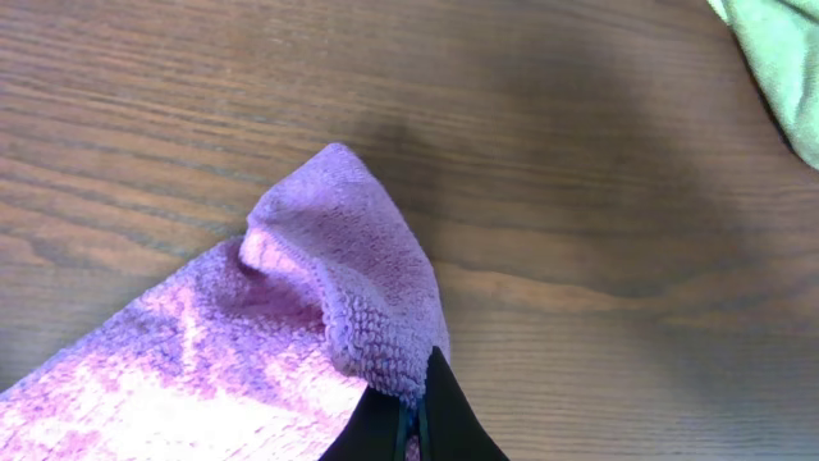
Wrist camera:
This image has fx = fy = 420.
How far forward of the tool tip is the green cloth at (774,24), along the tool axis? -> 23.2 centimeters.
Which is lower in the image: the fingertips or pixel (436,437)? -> Pixel (436,437).
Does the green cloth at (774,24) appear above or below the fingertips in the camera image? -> Above.
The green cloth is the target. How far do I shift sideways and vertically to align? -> Right 24.0 centimeters, up 8.0 centimeters.
